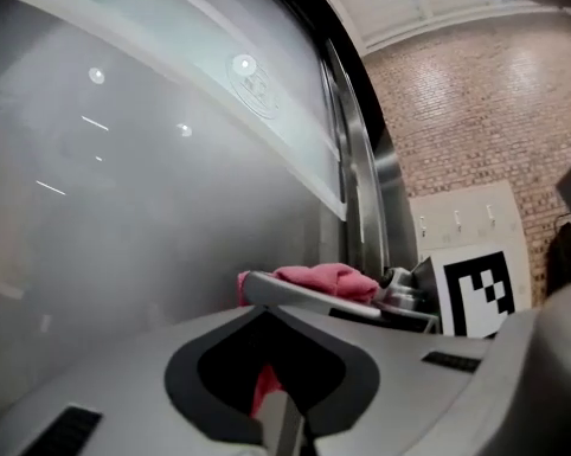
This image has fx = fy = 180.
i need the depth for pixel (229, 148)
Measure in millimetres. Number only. 177
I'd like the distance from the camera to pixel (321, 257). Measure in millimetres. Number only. 342
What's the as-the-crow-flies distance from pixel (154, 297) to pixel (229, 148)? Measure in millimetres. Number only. 162
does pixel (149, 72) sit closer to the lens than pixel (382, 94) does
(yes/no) Yes
